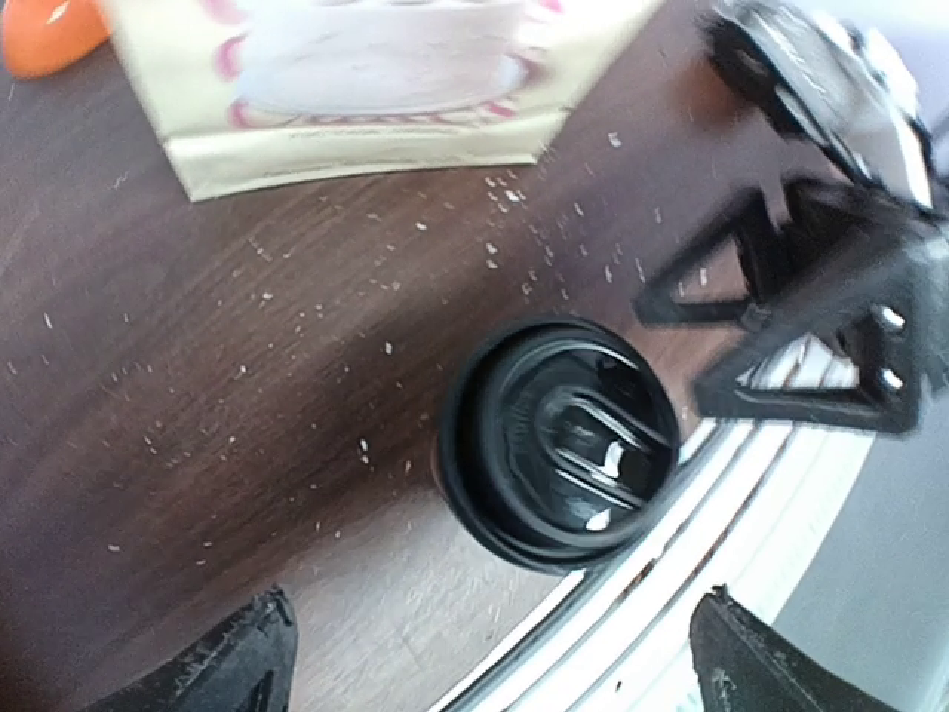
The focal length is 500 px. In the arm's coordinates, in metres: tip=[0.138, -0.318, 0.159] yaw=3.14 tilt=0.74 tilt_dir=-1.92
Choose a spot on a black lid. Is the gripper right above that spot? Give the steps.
Black lid: pixel (558, 438)
Spot straight below the gripper: (408, 550)
Error right in the image ≈ 0.032 m
Error up in the image ≈ 0.045 m
Image right, in the arm's axes = (cos(yaw), sin(yaw)) = (cos(3.14), sin(3.14)) = (-1.000, 0.002)
Image up, in the arm's axes = (-sin(yaw), cos(yaw)) = (-0.002, -1.000)
Move = error right * image right + error up * image up = 0.032 * (-1.000, 0.002) + 0.045 * (-0.002, -1.000) = (-0.032, -0.045) m
Goal = tip + move = (0.138, -0.318) + (-0.032, -0.045) = (0.106, -0.363) m
Distance to move = sqrt((-0.032)^2 + (-0.045)^2) = 0.055 m
Lined up (within 0.02 m)? 0.055 >= 0.02, so no
